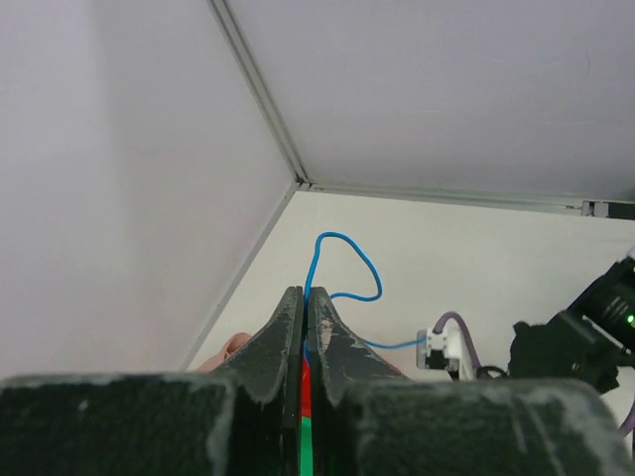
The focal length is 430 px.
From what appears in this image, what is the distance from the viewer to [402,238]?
2.822 feet

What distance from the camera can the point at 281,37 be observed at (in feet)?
2.704

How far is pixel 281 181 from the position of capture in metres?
1.069

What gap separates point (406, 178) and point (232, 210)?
39.7 cm

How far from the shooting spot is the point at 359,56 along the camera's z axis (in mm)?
790

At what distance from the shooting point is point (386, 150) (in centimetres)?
93.6

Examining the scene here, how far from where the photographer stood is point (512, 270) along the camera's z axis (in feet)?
2.416

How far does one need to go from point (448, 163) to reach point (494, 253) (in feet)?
0.748

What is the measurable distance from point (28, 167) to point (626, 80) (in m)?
0.870

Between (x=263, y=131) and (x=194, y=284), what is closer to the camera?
(x=194, y=284)

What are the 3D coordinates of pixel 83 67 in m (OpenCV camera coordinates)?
(-0.344, -0.251, 0.623)

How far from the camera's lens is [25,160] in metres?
0.570

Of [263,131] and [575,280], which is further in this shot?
[263,131]

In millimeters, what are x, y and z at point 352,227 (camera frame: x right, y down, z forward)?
(75, -22, 923)

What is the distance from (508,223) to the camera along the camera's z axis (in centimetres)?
80.1

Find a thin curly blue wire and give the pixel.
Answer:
(336, 235)

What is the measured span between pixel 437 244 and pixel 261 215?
0.416 m

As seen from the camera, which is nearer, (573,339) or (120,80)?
(573,339)
